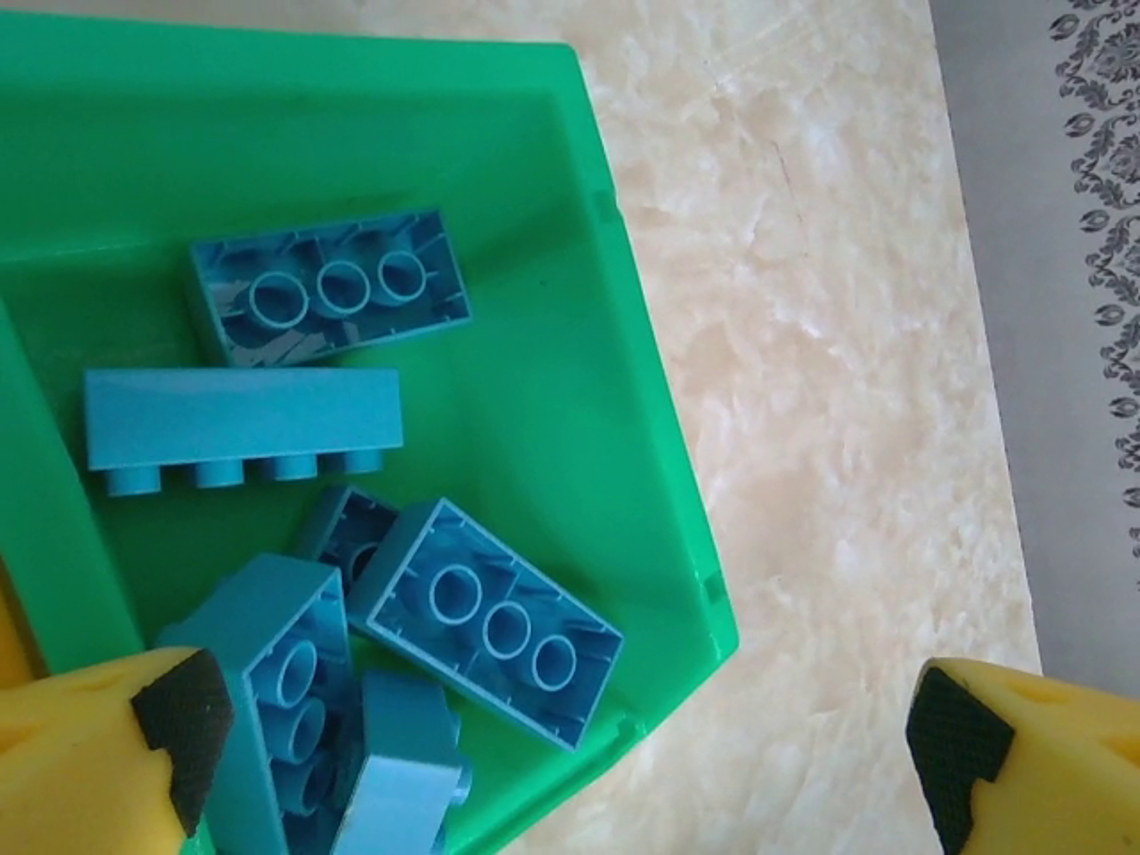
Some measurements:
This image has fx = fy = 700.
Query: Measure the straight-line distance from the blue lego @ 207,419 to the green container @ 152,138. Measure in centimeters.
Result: 5
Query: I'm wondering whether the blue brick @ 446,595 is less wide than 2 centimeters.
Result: no
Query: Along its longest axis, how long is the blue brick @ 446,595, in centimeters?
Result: 7
